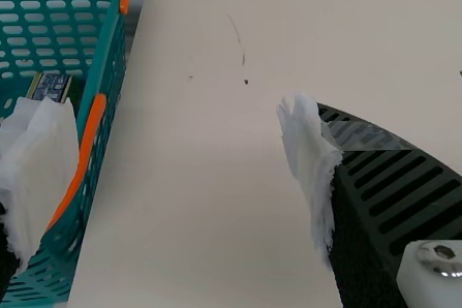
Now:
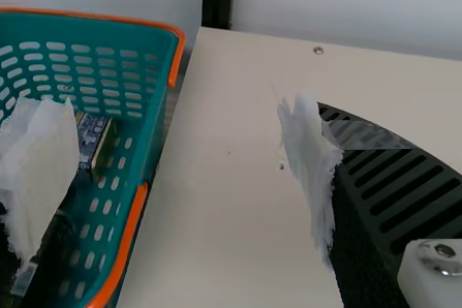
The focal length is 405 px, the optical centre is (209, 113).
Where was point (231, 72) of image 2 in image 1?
[186, 8]
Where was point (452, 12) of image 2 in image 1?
out of view
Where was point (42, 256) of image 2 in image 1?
hidden
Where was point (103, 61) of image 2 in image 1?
[56, 16]
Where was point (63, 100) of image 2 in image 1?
[21, 67]
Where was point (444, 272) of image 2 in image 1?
on the gripper
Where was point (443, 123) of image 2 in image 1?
[401, 29]
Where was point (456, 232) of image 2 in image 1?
on the gripper
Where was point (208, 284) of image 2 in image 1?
[182, 194]
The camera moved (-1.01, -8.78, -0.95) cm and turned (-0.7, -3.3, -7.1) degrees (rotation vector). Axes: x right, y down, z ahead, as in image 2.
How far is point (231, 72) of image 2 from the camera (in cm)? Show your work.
Match in image 1: (186, 8)
Lens distortion: small
With the camera's turn undone = (186, 8) rotated by (0.7, 3.3, 7.1) degrees = (223, 2)
Disparity in y = 2 - 72 = -70 px
Pixels from centre = 2 - 113 = -111 px
Depth = (focal length × move down - pixels from centre × move ahead) / disparity = (405 × (-8.78) - (-111) × (-0.95)) / (-70) = (-3555.9 - 105.45) / (-70) = -3661.35 / (-70) = 52.3 cm
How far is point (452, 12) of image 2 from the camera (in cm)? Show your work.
Match in image 1: out of view, so can't triangulate
Estimated depth ≈ 56.2 cm
